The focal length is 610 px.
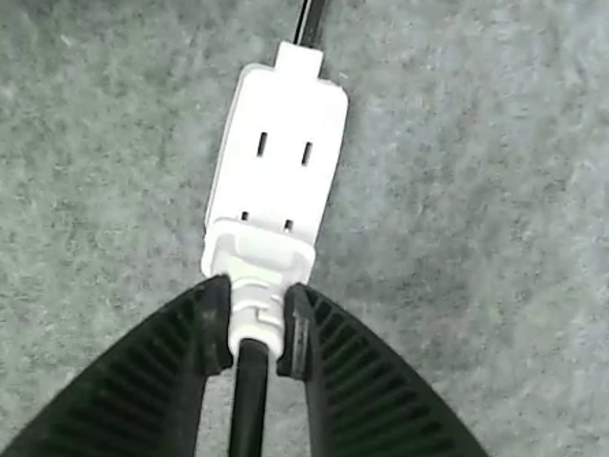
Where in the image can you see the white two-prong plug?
[258,261]

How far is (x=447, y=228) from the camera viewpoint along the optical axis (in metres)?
0.196

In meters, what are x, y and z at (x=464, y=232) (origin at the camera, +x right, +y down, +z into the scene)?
(0.051, 0.001, 0.198)

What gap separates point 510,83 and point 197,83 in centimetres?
9.2

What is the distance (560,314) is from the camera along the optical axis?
21.6cm

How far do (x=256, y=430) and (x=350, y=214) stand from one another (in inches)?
3.62

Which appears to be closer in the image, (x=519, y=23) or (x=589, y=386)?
(x=519, y=23)

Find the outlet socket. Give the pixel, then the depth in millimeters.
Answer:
(279, 154), 153 millimeters

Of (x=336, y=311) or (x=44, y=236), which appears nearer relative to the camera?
(x=336, y=311)

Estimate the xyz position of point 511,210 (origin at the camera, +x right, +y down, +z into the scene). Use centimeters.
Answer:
(6.6, -0.6, 19.8)

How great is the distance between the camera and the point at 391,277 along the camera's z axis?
200 millimetres

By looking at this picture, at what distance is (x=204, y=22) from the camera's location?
162mm

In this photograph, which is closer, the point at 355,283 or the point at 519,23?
the point at 519,23

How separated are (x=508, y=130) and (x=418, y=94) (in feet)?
0.103

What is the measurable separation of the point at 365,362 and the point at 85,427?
4.6 cm

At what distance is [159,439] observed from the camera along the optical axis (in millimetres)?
88

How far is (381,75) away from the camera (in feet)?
0.573

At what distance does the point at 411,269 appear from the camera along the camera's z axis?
0.200m

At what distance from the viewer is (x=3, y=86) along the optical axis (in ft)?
0.525
